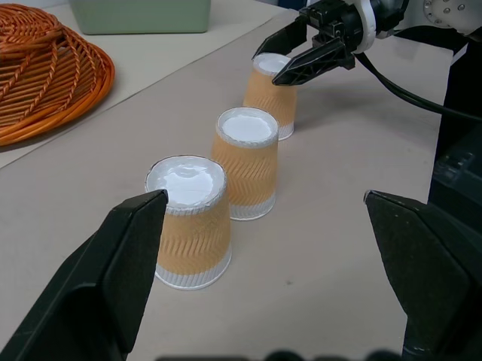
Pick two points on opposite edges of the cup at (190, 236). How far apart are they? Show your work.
Real span ~ 10.0 cm
Edge pixels: (183, 156), (195, 288)
Span in the image = sqrt((195 - 183)**2 + (288 - 156)**2) = 133 px
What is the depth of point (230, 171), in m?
0.243
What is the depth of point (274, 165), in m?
0.254
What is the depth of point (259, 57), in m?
0.336
